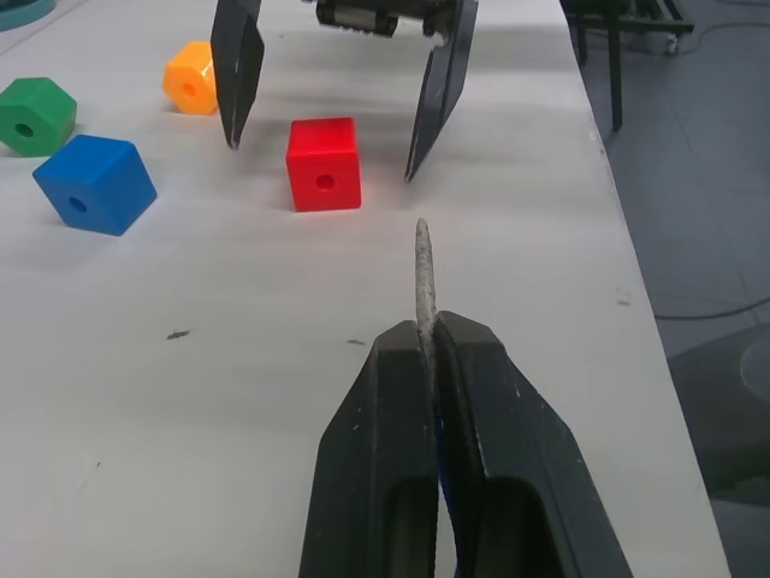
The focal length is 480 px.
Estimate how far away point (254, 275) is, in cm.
18.3
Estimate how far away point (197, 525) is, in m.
0.123
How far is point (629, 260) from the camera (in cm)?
18.4
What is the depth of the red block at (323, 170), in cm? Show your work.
Physical size ≈ 3.9 cm
Edges: (320, 118), (326, 209)
Apparent size = sqrt((326 - 320)^2 + (209 - 118)^2) = 91 px
Distance from the camera = focal length * physical size / apparent size = 480 * 3.9 / 91 = 20.6 cm
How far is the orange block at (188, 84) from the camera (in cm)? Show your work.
Physical size ≈ 3.5 cm
Edges: (185, 46), (191, 113)
Apparent size = sqrt((191 - 185)^2 + (113 - 46)^2) = 67 px
Distance from the camera = focal length * physical size / apparent size = 480 * 3.5 / 67 = 25.1 cm
